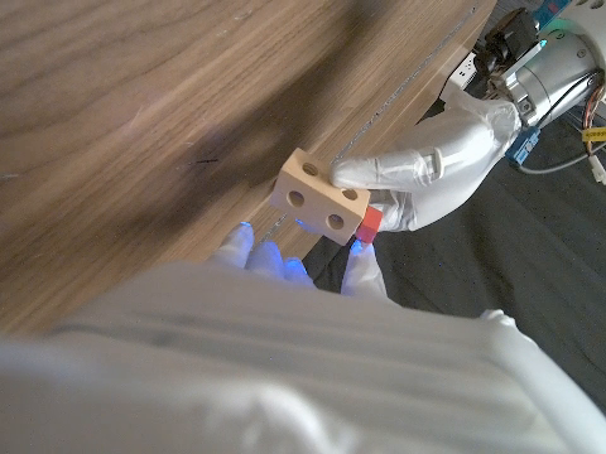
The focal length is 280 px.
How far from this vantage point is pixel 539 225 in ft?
2.333

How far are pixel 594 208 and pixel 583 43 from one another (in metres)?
0.815

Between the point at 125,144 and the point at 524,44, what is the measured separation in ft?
1.010

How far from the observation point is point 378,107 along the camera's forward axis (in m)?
0.482

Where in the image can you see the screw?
[368,225]

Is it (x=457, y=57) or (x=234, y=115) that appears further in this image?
(x=457, y=57)

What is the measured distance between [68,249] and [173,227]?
0.241 ft

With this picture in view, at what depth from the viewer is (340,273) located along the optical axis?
2.215 feet

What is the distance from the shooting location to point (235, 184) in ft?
0.959

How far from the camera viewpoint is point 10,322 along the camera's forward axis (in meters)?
0.198

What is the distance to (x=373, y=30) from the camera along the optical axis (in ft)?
1.055

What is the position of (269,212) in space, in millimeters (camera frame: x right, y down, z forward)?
(-43, -18, 390)

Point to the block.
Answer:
(322, 203)

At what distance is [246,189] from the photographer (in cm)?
31.3

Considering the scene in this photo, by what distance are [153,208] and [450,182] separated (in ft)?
0.773

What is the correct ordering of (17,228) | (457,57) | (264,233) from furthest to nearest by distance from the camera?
(457,57) > (264,233) > (17,228)

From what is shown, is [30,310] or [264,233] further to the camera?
[264,233]

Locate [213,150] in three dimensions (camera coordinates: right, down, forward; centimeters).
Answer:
(-7.1, -5.7, 24.3)

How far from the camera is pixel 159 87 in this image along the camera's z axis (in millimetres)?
179
